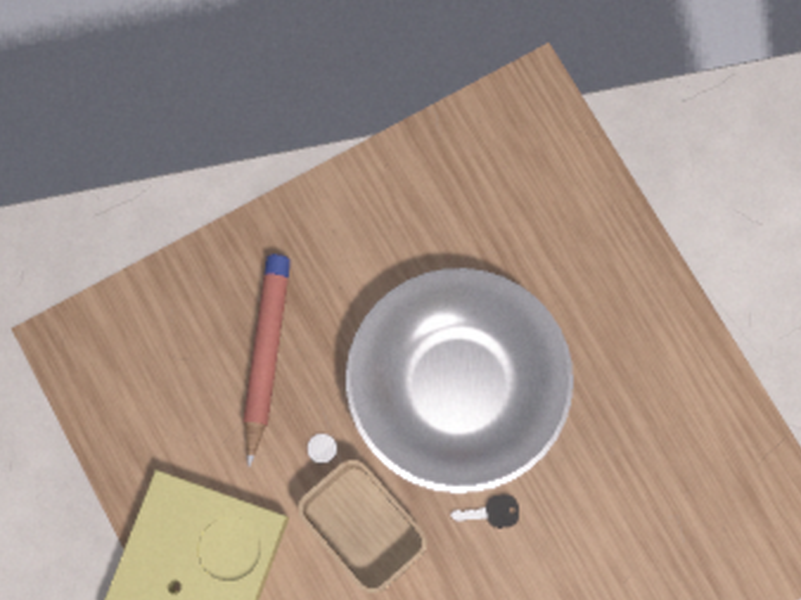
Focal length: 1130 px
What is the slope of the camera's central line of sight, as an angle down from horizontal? about 75 deg
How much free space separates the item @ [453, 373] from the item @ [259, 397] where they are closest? about 5.1 centimeters
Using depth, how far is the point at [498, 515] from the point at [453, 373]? about 9.5 centimeters
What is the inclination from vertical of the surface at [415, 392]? about 90 deg
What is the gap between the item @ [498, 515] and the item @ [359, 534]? about 2.1 centimeters
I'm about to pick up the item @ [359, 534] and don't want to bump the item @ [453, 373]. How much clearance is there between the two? about 0.9 centimeters
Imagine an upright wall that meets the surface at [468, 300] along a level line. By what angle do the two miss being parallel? about 49 deg
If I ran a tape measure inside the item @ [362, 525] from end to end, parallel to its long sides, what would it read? about 6.9 centimeters
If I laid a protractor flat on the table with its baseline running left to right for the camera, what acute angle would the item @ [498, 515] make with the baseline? about 4 deg
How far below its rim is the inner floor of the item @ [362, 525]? about 2.5 centimeters
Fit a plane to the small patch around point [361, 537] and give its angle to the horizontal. about 0 deg
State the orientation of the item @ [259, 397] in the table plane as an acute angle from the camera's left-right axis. about 83 deg
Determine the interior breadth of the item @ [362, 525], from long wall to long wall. about 4.5 centimeters
